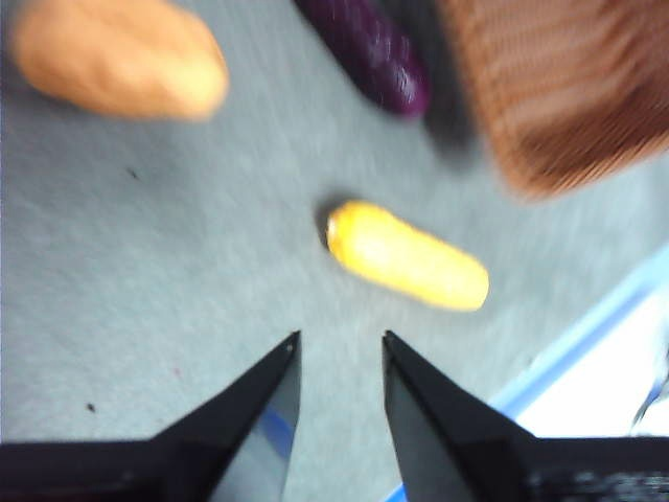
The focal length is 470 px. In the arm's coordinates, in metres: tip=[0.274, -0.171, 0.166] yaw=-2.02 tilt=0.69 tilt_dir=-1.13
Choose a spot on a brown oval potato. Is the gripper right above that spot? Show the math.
Brown oval potato: pixel (123, 58)
Spot straight below the gripper: (215, 339)
Error right in the image ≈ -0.057 m
Error up in the image ≈ 0.123 m
Image right, in the arm's axes = (cos(yaw), sin(yaw)) = (cos(-2.02), sin(-2.02)) = (-0.434, -0.901)
Image up, in the arm's axes = (-sin(yaw), cos(yaw)) = (0.901, -0.434)
Move = error right × image right + error up × image up = -0.057 × (-0.434, -0.901) + 0.123 × (0.901, -0.434) = (0.136, -0.002) m
Goal = tip + move = (0.274, -0.171) + (0.136, -0.002) = (0.410, -0.173) m
Length of the move = √(0.136² + (-0.002)²) = 0.136 m
Lined up (within 0.02 m)? 0.136 ≥ 0.02, so no
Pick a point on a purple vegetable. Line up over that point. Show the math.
Purple vegetable: pixel (377, 56)
Spot straight below the gripper: (215, 339)
Error right in the image ≈ 0.089 m
Error up in the image ≈ 0.176 m
Image right, in the arm's axes = (cos(yaw), sin(yaw)) = (cos(-2.02), sin(-2.02)) = (-0.434, -0.901)
Image up, in the arm's axes = (-sin(yaw), cos(yaw)) = (0.901, -0.434)
Move = error right × image right + error up × image up = 0.089 × (-0.434, -0.901) + 0.176 × (0.901, -0.434) = (0.120, -0.157) m
Goal = tip + move = (0.274, -0.171) + (0.120, -0.157) = (0.394, -0.328) m
Length of the move = √(0.120² + (-0.157)²) = 0.198 m
Lined up before the move (within 0.02 m)? 0.198 ≥ 0.02, so no
